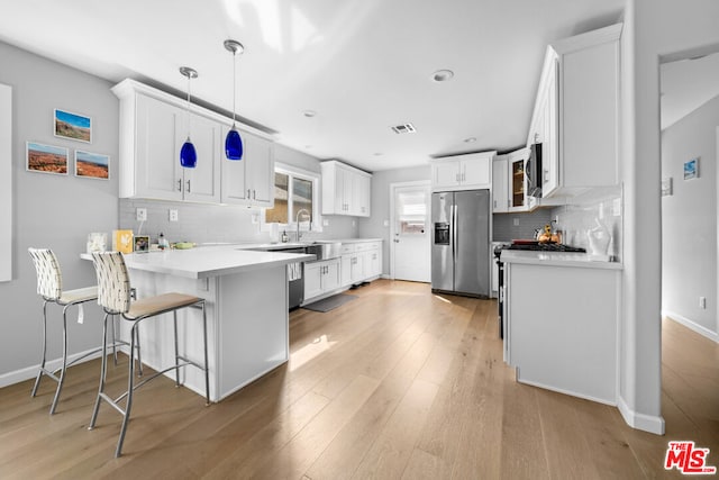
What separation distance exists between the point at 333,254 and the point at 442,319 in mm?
1859

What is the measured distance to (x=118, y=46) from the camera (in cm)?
209

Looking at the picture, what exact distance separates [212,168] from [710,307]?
5.19m

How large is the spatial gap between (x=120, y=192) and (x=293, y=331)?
207cm

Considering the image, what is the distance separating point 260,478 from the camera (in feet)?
4.17

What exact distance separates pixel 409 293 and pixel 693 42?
3972 millimetres

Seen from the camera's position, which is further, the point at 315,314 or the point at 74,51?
the point at 315,314

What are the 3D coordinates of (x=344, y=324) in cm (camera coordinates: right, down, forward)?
(-17, 96, 332)

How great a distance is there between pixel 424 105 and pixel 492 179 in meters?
2.24

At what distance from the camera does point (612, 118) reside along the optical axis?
176 cm

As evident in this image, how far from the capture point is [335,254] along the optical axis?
179 inches

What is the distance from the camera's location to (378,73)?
245cm

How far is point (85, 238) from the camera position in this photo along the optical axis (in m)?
2.45

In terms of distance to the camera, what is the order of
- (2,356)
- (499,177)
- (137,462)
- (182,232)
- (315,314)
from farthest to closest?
(499,177) → (315,314) → (182,232) → (2,356) → (137,462)

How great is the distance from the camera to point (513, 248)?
287 centimetres

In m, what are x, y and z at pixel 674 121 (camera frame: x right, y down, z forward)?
(3.52, -1.32, 3.26)

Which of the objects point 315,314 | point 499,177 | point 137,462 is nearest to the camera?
point 137,462

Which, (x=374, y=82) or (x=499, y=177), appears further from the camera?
(x=499, y=177)

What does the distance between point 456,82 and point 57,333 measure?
3933mm

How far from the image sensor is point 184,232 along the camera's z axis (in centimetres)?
318

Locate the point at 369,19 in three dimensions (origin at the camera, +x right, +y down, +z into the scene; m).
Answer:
(0.06, -1.38, 1.83)

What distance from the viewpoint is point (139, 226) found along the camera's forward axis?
279 centimetres
